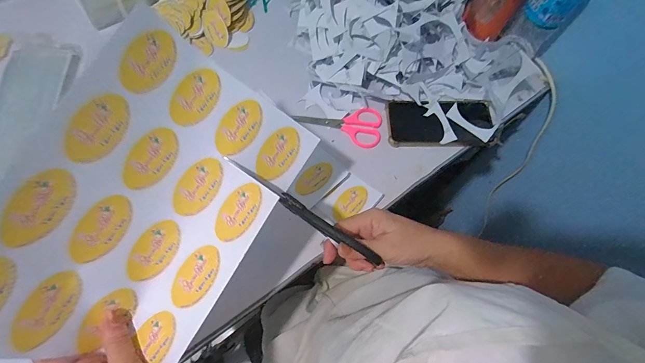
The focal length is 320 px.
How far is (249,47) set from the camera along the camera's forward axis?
0.572 metres

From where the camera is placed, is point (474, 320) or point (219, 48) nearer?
point (474, 320)

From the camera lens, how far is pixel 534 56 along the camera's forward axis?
0.554m

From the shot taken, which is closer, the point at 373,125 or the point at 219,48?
the point at 373,125

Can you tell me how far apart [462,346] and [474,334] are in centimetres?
1.2

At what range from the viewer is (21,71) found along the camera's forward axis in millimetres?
501

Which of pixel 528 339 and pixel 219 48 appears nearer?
pixel 528 339

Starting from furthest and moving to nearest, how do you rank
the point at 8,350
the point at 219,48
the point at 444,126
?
the point at 219,48, the point at 444,126, the point at 8,350

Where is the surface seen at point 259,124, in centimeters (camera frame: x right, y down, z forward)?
(-6.6, -6.0, 33.7)

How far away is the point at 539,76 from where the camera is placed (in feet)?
1.828

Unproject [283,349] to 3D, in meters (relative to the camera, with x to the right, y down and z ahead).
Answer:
(-0.061, 0.266, 0.509)

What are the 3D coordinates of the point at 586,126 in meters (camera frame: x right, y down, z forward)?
(0.434, -0.091, 0.528)

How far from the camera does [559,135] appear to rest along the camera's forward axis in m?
0.591

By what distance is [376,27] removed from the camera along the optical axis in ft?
1.607

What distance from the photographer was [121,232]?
0.970 ft

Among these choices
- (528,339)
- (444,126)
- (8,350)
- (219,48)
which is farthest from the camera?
(219,48)

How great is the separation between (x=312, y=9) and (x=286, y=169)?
1.080 feet

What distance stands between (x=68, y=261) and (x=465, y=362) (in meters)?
0.334

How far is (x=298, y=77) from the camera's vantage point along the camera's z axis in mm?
544

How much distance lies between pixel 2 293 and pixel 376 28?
0.516 m

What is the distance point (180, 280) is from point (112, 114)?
6.41 inches

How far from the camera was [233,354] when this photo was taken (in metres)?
1.103

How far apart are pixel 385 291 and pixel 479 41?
1.416ft
